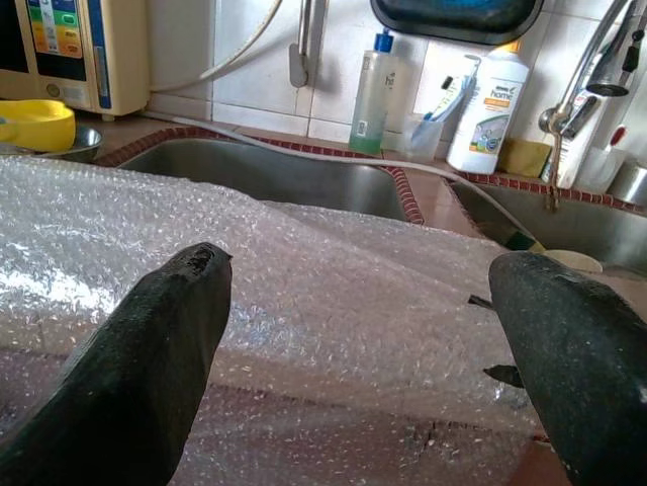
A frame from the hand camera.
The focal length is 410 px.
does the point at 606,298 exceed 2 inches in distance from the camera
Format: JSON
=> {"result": true}
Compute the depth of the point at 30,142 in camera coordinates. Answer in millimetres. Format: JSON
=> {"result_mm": 432}
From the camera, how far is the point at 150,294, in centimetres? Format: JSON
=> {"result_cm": 7.2}
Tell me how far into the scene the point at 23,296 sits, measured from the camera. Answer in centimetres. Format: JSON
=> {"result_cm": 27.7}
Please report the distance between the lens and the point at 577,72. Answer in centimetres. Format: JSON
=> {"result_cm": 68.6}
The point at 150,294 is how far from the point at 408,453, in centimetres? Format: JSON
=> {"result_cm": 31.5}
